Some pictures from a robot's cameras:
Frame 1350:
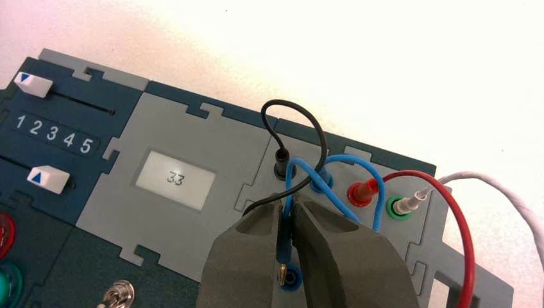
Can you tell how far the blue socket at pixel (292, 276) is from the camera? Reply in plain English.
The distance between the lens and the blue socket at pixel (292, 276) is 15.2 centimeters.
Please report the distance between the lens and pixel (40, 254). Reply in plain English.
The distance from the camera to pixel (40, 254) comes out to 17.2 centimeters.
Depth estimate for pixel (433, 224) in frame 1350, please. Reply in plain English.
From where the picture was taken, pixel (433, 224) in frame 1350 is about 15.3 centimeters away.
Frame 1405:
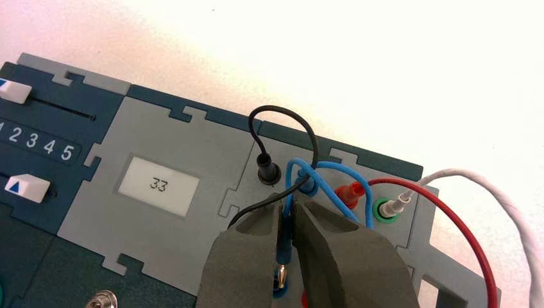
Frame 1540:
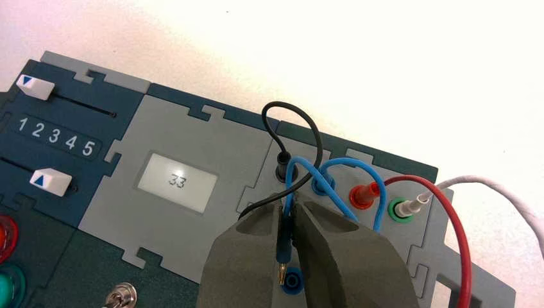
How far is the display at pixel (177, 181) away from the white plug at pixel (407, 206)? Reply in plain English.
Going straight from the display at pixel (177, 181) to the white plug at pixel (407, 206) covers 13.7 centimeters.
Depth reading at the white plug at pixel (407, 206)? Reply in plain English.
Seen from the camera, the white plug at pixel (407, 206) lies at a depth of 14.2 centimeters.
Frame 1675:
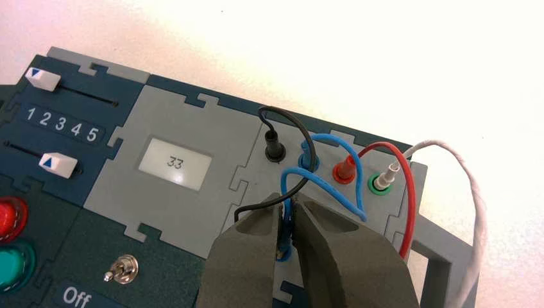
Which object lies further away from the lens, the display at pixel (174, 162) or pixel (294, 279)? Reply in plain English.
Given the display at pixel (174, 162) and pixel (294, 279), the farther one from the lens is the display at pixel (174, 162).
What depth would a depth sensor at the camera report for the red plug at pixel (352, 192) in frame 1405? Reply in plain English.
From where the picture was taken, the red plug at pixel (352, 192) in frame 1405 is about 15.1 centimeters away.
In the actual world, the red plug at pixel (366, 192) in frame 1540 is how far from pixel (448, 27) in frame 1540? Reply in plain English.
The segment joining the red plug at pixel (366, 192) in frame 1540 and pixel (448, 27) in frame 1540 has a length of 25.2 centimeters.
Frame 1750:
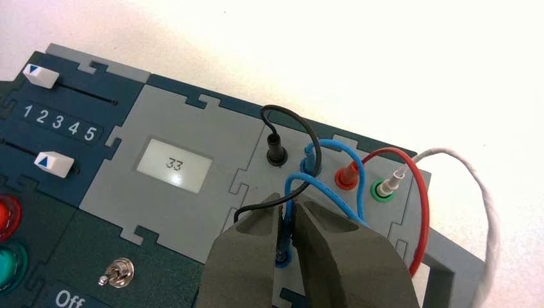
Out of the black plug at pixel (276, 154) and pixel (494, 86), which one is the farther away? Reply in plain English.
Comparing the black plug at pixel (276, 154) with pixel (494, 86), the object at greater depth is pixel (494, 86).
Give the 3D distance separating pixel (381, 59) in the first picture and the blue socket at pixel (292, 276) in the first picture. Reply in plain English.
The Euclidean distance from pixel (381, 59) in the first picture to the blue socket at pixel (292, 276) in the first picture measures 23.7 centimeters.
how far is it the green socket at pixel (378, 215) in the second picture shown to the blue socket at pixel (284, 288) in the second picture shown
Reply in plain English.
Straight-line distance, the green socket at pixel (378, 215) in the second picture shown to the blue socket at pixel (284, 288) in the second picture shown: 6.6 centimeters.
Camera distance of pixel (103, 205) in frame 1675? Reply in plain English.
The distance between the lens and pixel (103, 205) in frame 1675 is 18.9 centimeters.
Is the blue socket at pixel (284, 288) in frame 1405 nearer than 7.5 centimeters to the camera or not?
no
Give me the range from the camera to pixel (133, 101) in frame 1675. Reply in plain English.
The range from the camera to pixel (133, 101) in frame 1675 is 21.0 centimeters.
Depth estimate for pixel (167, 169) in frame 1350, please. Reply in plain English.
The range from the camera to pixel (167, 169) in frame 1350 is 18.0 centimeters.
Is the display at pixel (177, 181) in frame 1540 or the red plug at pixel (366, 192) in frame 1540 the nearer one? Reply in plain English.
Of the red plug at pixel (366, 192) in frame 1540 and the display at pixel (177, 181) in frame 1540, the one nearer the lens is the red plug.
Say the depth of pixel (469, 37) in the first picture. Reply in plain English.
The depth at pixel (469, 37) in the first picture is 28.2 centimeters.
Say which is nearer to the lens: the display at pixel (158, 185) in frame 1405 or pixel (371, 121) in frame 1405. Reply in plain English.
In the depth comparison of the display at pixel (158, 185) in frame 1405 and pixel (371, 121) in frame 1405, the closer one is the display at pixel (158, 185) in frame 1405.
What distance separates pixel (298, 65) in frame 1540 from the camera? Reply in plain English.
Looking through the camera, pixel (298, 65) in frame 1540 is about 29.3 centimeters away.
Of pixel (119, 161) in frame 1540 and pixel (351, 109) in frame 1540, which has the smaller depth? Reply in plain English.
Of pixel (119, 161) in frame 1540 and pixel (351, 109) in frame 1540, the camera is closer to pixel (119, 161) in frame 1540.
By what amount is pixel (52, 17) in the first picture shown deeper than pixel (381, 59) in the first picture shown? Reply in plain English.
With pixel (381, 59) in the first picture shown set to zero depth, pixel (52, 17) in the first picture shown sits at 6.4 centimeters.
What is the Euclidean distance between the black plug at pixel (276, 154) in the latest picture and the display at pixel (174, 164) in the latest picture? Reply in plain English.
The distance of the black plug at pixel (276, 154) in the latest picture from the display at pixel (174, 164) in the latest picture is about 7.4 centimeters.
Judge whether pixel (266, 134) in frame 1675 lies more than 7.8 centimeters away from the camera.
yes
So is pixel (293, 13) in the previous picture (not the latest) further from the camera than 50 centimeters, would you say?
no
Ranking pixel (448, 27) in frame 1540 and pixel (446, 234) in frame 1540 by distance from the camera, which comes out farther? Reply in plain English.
Between pixel (448, 27) in frame 1540 and pixel (446, 234) in frame 1540, the object deeper in the scene is pixel (448, 27) in frame 1540.
